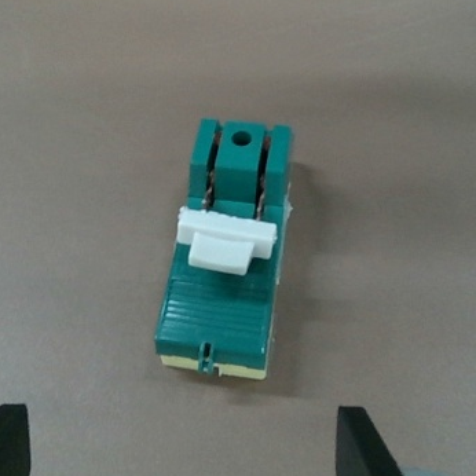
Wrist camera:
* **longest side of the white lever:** 0.037 m.
